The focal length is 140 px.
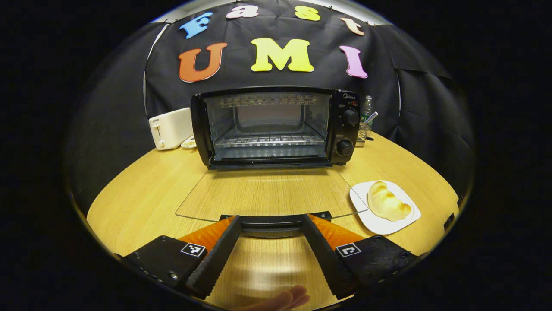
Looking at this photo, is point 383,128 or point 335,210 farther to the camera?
point 383,128

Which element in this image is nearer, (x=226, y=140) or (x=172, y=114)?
(x=226, y=140)

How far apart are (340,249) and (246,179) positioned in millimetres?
252

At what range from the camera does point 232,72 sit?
59.9cm

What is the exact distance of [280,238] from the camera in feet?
0.528

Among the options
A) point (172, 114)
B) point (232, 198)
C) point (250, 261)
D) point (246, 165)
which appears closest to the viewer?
point (250, 261)

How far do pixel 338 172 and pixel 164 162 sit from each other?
0.544 m

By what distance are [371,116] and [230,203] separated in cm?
50.7

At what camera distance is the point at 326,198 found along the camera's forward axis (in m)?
0.228

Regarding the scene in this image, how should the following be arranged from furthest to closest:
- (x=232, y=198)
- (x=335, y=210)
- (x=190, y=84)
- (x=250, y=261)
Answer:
(x=190, y=84) → (x=232, y=198) → (x=335, y=210) → (x=250, y=261)

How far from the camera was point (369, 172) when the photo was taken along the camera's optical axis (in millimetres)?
285

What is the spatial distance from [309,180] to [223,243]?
0.746 feet

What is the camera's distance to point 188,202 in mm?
222

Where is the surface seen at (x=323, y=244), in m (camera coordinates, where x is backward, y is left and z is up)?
(-0.083, -0.038, -0.075)

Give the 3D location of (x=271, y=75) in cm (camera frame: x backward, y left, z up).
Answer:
(-62.1, 1.2, 50.7)

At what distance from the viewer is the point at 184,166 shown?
0.352 meters

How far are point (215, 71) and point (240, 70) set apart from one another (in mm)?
151

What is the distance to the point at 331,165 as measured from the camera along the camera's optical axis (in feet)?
1.007

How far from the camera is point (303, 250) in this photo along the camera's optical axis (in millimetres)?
139

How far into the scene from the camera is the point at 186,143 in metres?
0.487

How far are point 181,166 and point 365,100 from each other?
80.7 cm

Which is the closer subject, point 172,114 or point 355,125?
point 355,125

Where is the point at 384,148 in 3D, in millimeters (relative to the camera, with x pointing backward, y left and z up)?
(-413, -438, 46)
